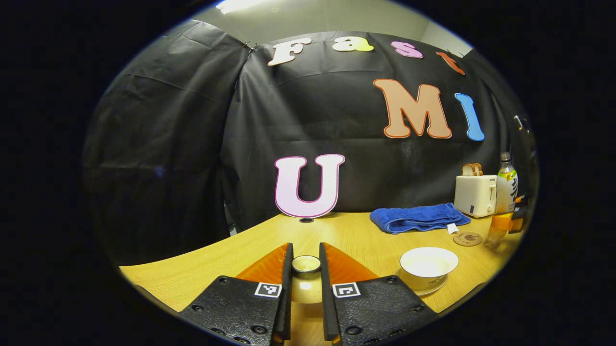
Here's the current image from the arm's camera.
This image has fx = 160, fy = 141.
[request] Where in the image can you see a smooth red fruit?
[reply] The camera can't see the smooth red fruit from here.
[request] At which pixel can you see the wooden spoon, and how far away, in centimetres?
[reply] This photo doesn't show any wooden spoon.
